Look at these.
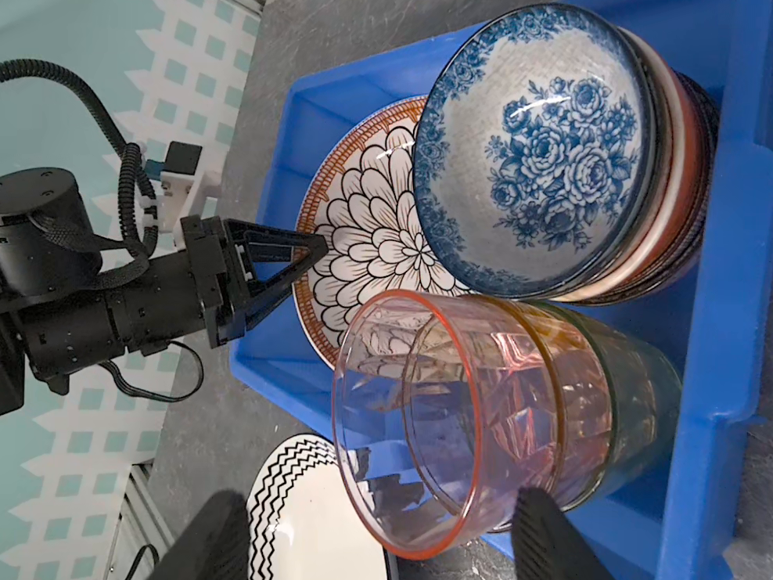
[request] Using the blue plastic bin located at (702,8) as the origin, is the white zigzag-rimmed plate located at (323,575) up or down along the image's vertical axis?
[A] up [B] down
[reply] [B] down
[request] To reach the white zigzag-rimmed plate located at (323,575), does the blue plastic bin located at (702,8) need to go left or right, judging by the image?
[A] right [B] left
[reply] [B] left
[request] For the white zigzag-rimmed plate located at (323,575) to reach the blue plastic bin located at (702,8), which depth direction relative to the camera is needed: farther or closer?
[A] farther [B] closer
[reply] [B] closer
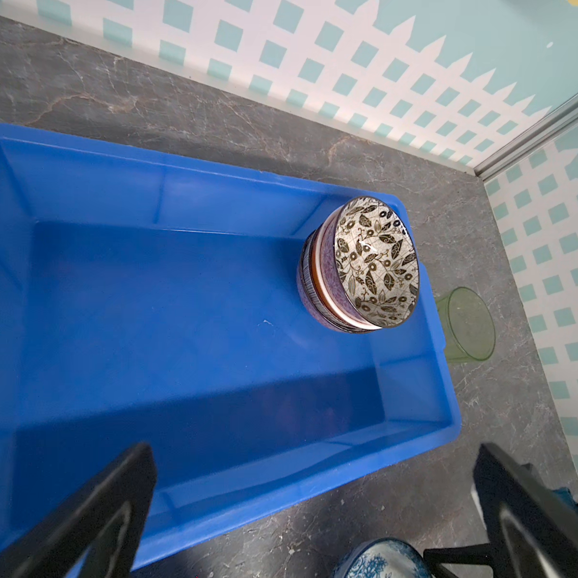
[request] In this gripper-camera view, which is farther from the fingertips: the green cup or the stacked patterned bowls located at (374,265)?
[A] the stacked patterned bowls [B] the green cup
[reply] [B] the green cup
